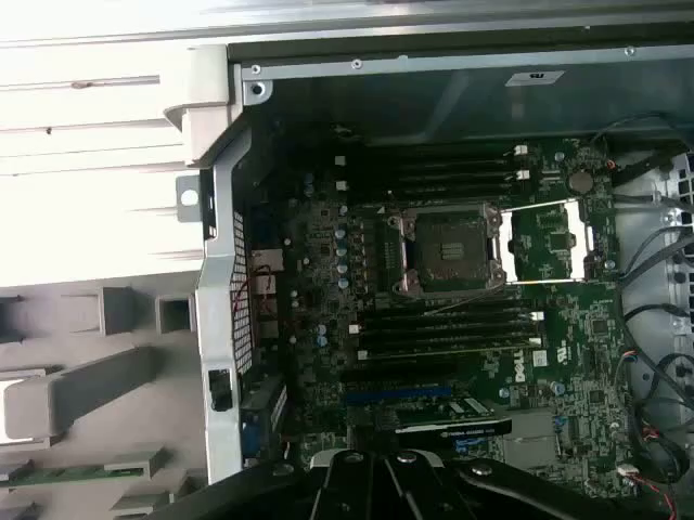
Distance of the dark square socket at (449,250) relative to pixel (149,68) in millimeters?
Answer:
308 millimeters
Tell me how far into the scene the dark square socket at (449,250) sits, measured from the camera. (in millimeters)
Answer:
359 millimeters
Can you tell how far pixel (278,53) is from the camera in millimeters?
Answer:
210 millimeters
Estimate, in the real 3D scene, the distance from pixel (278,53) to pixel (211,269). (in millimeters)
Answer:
112 millimeters
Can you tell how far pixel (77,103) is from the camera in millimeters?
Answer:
375 millimeters
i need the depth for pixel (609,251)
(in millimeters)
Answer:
365 millimeters
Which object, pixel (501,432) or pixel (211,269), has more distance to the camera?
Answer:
pixel (501,432)
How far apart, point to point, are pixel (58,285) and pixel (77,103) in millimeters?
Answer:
161 millimeters
